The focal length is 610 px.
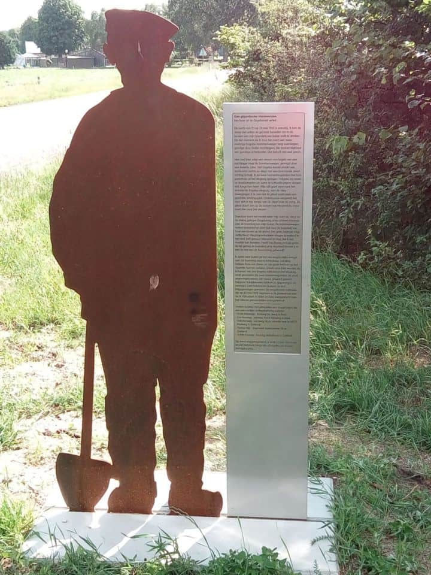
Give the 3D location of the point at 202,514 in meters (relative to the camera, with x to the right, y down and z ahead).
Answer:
(-0.05, 0.91, 2.44)

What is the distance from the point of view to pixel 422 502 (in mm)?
2529

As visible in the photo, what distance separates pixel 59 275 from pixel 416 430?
10.2 ft

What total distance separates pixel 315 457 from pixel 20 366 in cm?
207

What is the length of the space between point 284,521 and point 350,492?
1.19 ft

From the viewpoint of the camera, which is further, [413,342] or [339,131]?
[339,131]

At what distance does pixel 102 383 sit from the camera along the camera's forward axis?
380cm

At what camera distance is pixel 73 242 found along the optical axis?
90.9 inches

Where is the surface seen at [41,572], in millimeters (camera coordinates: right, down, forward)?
(-621, 1013, 2158)

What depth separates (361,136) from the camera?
428 centimetres

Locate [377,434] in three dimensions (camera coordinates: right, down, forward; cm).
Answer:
(83, 75, 309)

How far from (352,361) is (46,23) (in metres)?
8.07

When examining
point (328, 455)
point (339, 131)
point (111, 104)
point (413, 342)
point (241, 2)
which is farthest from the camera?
point (241, 2)

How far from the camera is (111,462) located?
8.80 ft

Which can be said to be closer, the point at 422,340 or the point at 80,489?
the point at 80,489

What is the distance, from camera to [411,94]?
3.82 metres

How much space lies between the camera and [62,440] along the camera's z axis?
3.16m

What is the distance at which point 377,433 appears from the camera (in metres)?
3.09

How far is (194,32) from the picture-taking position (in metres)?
17.0

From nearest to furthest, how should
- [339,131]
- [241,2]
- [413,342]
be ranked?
1. [413,342]
2. [339,131]
3. [241,2]

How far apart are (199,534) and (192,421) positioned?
0.43 m

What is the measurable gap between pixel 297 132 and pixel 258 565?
150 centimetres

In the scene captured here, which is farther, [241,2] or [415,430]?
[241,2]
